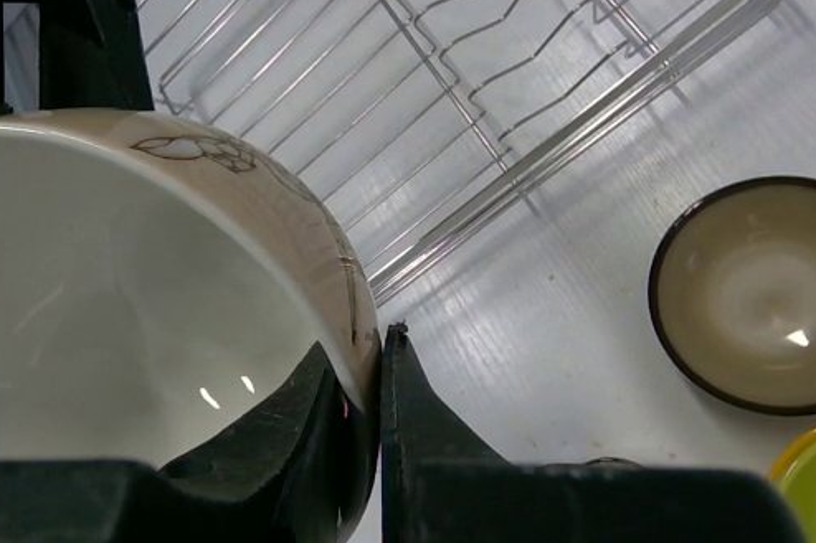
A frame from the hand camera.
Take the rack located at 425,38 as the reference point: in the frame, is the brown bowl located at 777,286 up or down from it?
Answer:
Down.
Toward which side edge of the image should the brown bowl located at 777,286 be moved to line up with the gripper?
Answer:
Left.
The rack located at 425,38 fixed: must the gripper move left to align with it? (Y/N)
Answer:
N.
